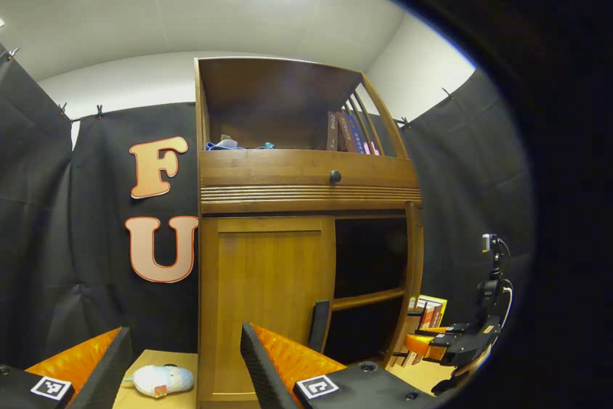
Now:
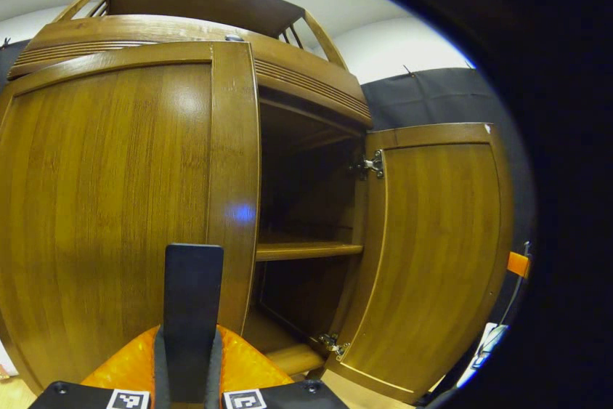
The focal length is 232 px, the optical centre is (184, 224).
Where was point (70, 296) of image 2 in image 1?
hidden
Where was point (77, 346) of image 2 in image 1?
hidden
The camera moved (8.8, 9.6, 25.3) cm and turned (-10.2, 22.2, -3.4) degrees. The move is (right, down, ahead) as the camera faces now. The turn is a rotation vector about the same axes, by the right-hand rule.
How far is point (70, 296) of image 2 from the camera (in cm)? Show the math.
In image 1: hidden, so can't triangulate
Depth by eye ≈ 17.3 cm
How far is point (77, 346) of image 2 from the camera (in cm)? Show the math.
In image 1: hidden, so can't triangulate
Depth by eye ≈ 17.5 cm
